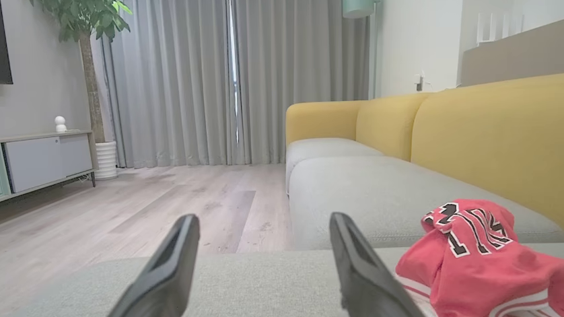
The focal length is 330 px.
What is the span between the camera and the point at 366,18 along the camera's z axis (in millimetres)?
3685

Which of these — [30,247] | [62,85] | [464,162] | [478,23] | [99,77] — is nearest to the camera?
[464,162]

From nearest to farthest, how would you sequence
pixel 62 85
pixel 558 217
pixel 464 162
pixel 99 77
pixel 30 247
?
pixel 558 217, pixel 464 162, pixel 30 247, pixel 62 85, pixel 99 77

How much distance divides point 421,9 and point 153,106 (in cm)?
282.4

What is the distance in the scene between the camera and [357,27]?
3.70 m

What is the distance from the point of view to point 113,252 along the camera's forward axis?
139.1 centimetres

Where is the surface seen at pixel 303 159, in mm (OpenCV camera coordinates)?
(115, 6, 1789)

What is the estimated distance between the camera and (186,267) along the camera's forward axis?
0.273 ft

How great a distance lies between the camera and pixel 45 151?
2.18m

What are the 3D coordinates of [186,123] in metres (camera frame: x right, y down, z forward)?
(-1.100, -0.401, 3.806)

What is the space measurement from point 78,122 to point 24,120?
0.69 metres

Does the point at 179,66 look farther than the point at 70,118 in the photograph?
Yes

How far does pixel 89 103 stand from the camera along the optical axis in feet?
10.11

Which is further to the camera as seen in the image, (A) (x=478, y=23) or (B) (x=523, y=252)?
(A) (x=478, y=23)

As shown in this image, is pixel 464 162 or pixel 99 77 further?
pixel 99 77

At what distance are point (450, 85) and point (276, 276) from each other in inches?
74.81

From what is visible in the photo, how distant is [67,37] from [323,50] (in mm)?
2509

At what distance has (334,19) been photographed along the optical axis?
3685 millimetres

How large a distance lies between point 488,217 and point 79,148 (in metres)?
2.94

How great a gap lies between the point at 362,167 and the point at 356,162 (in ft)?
0.49

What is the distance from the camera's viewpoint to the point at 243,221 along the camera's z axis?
5.867ft

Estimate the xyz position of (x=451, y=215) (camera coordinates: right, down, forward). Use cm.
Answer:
(17.3, 5.8, 33.8)

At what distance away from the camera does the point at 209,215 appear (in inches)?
74.58
